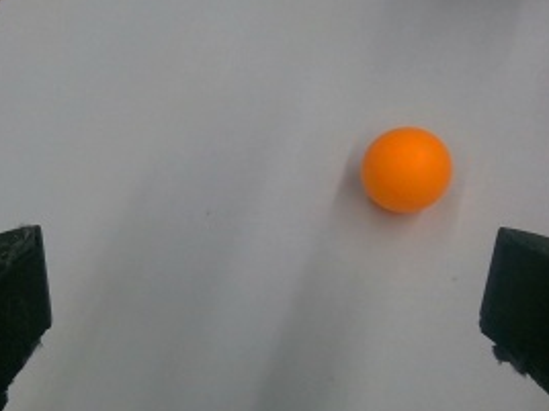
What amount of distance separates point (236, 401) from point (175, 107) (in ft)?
0.580

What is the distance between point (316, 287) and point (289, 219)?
39 mm

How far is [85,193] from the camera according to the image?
0.259 m

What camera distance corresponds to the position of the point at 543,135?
242mm

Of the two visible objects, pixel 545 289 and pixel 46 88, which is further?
pixel 46 88

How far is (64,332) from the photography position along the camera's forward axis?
0.224 metres

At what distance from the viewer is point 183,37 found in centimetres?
30.2

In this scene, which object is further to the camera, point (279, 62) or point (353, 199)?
point (279, 62)

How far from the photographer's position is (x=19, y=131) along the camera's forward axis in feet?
0.937

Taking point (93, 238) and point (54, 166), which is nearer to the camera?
point (93, 238)

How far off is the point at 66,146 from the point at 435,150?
217 mm

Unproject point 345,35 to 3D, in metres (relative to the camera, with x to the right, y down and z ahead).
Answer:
(0.043, -0.106, 0.286)

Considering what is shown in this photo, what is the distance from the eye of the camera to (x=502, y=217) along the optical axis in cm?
22.7

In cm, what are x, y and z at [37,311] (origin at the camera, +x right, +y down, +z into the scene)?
(-4.2, 1.9, 7.5)

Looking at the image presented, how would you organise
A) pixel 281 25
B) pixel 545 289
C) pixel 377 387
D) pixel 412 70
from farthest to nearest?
1. pixel 281 25
2. pixel 412 70
3. pixel 377 387
4. pixel 545 289

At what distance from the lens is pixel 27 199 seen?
0.859 ft

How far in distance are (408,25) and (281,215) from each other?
14.6cm

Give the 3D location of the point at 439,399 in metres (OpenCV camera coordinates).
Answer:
(0.070, 0.083, 0.196)

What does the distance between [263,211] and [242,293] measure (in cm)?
4.6

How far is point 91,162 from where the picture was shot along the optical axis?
0.879ft

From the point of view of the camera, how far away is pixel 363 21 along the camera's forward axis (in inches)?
11.37

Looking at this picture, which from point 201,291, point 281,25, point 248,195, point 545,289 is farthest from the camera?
point 281,25
